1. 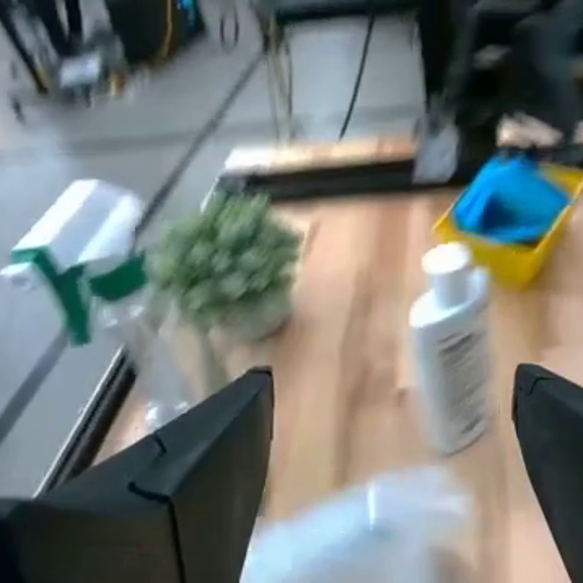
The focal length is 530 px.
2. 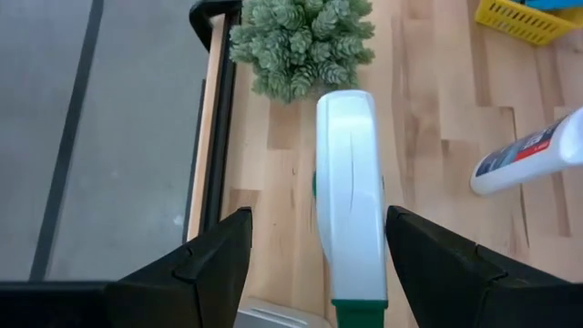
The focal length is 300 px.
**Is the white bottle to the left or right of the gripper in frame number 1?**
right

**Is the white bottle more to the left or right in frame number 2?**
right

